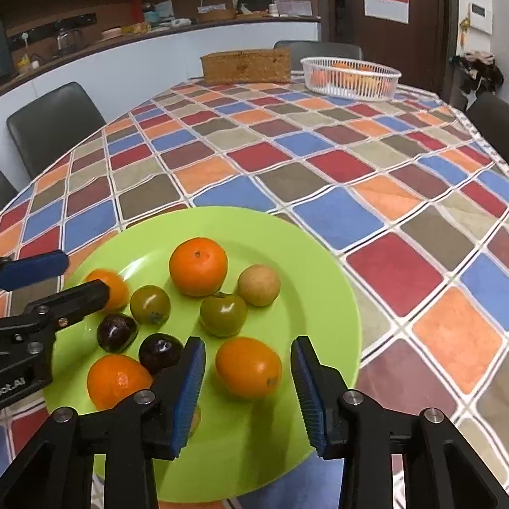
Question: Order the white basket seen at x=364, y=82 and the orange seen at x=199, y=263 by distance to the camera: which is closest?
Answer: The orange

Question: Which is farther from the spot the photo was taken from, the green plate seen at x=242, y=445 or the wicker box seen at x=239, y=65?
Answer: The wicker box

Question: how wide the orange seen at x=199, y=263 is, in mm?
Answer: About 40 mm

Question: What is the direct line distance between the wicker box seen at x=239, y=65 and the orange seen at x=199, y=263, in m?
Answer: About 0.730 m

